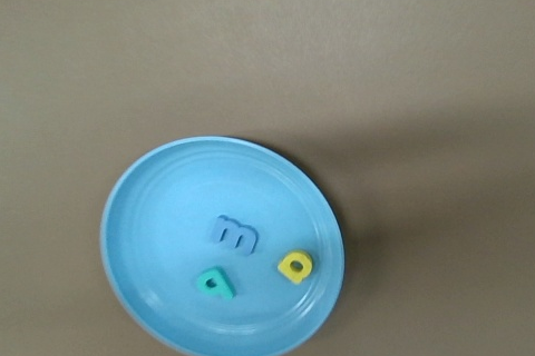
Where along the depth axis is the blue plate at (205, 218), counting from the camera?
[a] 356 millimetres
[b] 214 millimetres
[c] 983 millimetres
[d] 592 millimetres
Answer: [a]
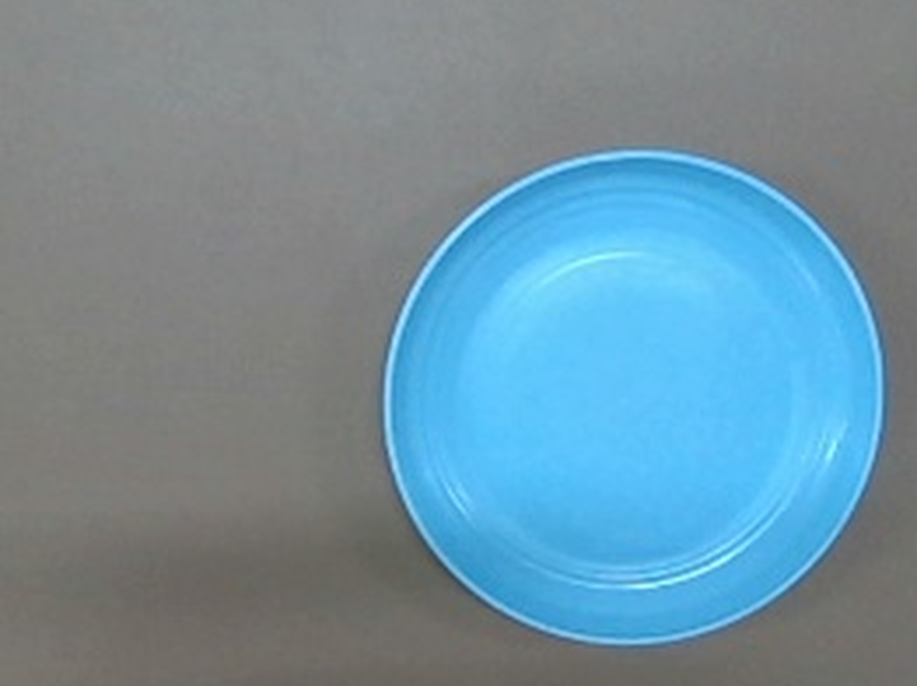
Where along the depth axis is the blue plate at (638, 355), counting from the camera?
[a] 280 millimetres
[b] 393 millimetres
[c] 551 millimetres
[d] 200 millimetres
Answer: [c]
